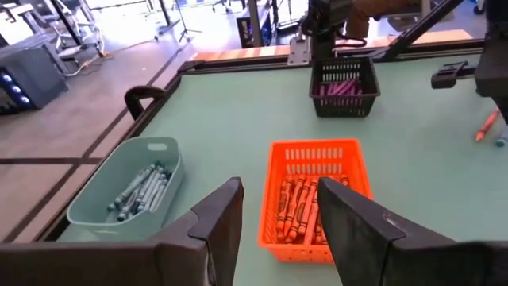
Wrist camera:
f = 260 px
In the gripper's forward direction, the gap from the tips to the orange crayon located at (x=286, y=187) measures 212 mm.
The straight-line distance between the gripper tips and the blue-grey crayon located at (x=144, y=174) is 348 mm.
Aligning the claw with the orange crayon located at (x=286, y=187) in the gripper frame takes 30 mm right and 116 mm down.
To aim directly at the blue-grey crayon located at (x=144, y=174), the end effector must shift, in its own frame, down.
